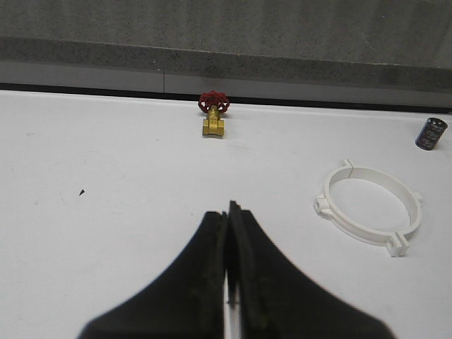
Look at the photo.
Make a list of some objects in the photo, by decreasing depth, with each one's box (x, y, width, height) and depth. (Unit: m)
brass valve: [198, 90, 32, 46]; 0.573 m
black cylinder: [415, 118, 33, 32]; 0.558 m
white plastic ring: [314, 160, 108, 97]; 0.400 m

